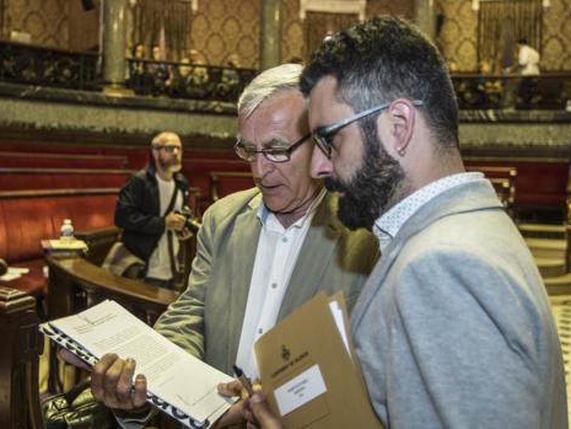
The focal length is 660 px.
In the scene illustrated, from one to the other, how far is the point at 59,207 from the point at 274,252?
4.08 metres

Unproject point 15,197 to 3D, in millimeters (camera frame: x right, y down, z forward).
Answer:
(-2114, -135, 5100)

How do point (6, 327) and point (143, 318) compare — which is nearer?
point (6, 327)

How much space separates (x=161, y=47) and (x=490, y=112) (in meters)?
7.30

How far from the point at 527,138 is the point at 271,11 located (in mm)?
5283

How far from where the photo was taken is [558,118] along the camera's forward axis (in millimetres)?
11773

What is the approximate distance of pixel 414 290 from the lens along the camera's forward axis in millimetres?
942

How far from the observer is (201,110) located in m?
11.7

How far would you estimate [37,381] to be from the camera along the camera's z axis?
1599 millimetres

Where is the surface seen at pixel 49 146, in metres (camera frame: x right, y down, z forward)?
(-3.61, -1.03, 10.00)

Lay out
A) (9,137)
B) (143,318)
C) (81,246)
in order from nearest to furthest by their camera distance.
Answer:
(143,318) < (81,246) < (9,137)

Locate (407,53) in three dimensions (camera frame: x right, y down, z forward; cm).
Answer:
(21, -27, 112)

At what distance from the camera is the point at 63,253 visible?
3200 millimetres

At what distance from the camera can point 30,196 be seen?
17.2 feet

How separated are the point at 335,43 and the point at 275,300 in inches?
31.5

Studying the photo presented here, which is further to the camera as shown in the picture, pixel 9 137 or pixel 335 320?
pixel 9 137

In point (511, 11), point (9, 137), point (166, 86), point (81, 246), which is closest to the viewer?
point (81, 246)

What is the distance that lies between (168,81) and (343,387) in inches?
447

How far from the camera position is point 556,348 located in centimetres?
103

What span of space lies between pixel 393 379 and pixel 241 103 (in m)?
1.09

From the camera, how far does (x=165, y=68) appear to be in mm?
11913

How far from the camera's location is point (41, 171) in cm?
681

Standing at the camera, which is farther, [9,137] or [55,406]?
[9,137]
